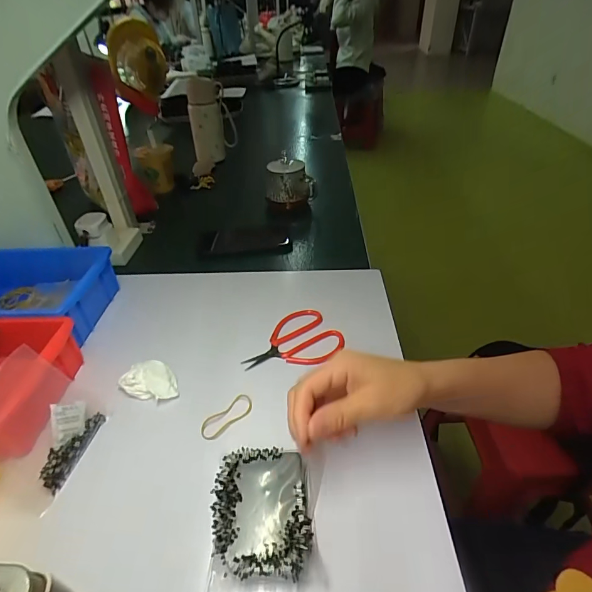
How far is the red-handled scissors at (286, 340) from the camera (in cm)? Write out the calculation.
Opposite edges: (241, 361), (333, 354)
True size across the line of sight ≈ 10.6 cm
Size in the image = √((333 − 241)² + (361 − 354)²) = 92 px
Focal length ≈ 380 px
Depth = focal length × true size ÷ size in the image = 380 × 10.6 ÷ 92 = 43.8 cm
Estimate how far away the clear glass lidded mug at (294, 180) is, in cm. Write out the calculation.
Opposite edges: (285, 151), (285, 209)
True size across the line of sight ≈ 11.6 cm
Size in the image = 209 − 151 = 58 px
Depth = focal length × true size ÷ size in the image = 380 × 11.6 ÷ 58 = 76.0 cm
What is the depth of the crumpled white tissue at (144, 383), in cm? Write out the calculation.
Opposite edges: (118, 382), (177, 382)
True size across the line of sight ≈ 6.1 cm
Size in the image = 177 − 118 = 59 px
Depth = focal length × true size ÷ size in the image = 380 × 6.1 ÷ 59 = 39.3 cm
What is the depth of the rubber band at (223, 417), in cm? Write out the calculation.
Opposite edges: (201, 436), (251, 398)
True size across the line of sight ≈ 6.0 cm
Size in the image = √((251 − 201)² + (436 − 398)²) = 63 px
Depth = focal length × true size ÷ size in the image = 380 × 6.0 ÷ 63 = 36.2 cm
